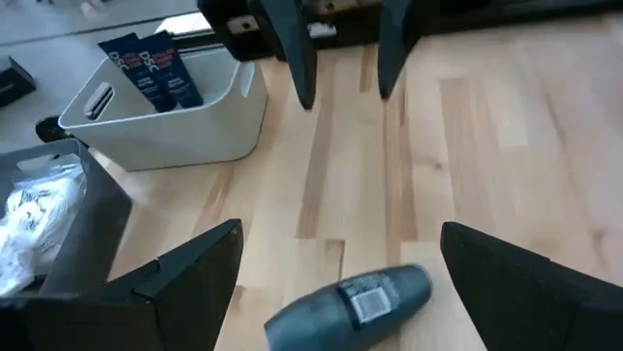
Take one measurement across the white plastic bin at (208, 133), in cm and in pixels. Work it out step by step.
True size ≈ 21.1 cm
Edge pixels: (59, 119), (266, 102)
Size in the image = √((266 − 59)² + (119 − 102)²) = 208 px
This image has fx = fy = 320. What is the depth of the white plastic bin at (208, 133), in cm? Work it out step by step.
Distance from the camera = focal length × true size ÷ size in the image = 320 × 21.1 ÷ 208 = 32.5 cm
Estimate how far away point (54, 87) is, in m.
2.442
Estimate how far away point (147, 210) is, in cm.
32.7
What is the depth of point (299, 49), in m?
0.182
